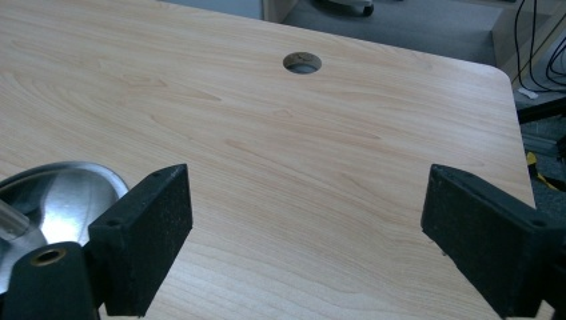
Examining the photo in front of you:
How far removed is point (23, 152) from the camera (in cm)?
27.6

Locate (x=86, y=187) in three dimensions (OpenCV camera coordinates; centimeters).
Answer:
(-16.7, 2.4, 24.5)

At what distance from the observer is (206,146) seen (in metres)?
0.281

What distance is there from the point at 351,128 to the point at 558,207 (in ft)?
3.534

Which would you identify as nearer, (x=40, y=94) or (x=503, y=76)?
(x=40, y=94)

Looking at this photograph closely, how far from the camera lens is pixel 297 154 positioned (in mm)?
276

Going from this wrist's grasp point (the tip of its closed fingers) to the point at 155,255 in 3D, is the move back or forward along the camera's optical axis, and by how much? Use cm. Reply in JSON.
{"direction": "back", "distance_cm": 3.9}

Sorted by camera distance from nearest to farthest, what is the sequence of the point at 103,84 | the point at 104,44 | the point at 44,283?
the point at 44,283 → the point at 103,84 → the point at 104,44

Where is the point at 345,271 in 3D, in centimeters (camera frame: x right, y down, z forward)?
(4.5, 8.0, 20.8)

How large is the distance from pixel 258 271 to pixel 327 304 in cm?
5.2

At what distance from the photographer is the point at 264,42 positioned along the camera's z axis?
0.403 metres

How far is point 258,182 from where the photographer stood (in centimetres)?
25.6

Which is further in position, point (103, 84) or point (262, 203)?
point (103, 84)

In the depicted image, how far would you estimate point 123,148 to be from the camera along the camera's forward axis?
10.96 inches

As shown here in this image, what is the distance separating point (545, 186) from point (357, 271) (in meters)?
1.171

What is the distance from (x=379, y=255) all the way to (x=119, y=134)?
267 mm

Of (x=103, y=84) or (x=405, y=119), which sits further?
(x=103, y=84)

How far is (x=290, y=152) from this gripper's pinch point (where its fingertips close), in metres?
0.165

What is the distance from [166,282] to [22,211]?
0.461ft

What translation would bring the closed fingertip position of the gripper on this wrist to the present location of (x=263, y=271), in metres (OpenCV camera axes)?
(-0.022, 0.073, 0.095)

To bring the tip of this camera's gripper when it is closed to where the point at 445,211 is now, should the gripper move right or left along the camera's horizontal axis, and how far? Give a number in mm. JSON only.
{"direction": "right", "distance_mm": 39}

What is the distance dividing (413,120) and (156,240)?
0.967ft

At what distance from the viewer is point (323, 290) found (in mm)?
200

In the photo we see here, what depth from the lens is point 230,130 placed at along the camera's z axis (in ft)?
0.969

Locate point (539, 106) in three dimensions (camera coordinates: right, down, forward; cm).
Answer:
(91.0, -19.0, 101.8)

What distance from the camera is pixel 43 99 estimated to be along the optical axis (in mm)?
325

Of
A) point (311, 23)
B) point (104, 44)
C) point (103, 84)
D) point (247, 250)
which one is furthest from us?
point (311, 23)
